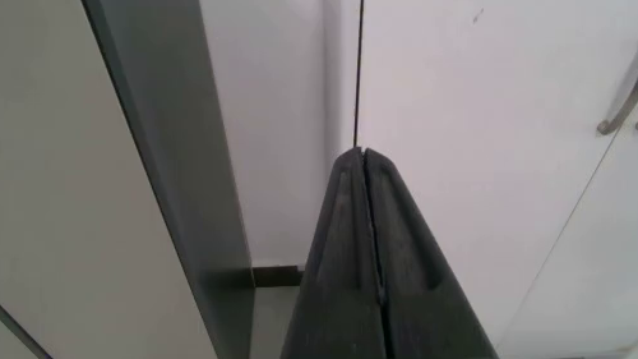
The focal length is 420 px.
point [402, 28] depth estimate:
0.315 meters
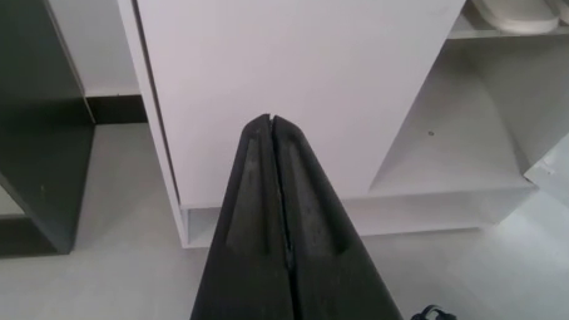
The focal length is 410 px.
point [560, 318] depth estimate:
0.630 meters
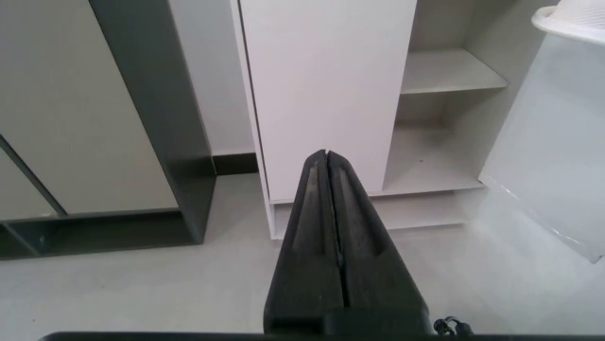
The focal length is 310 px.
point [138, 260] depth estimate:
0.710 meters
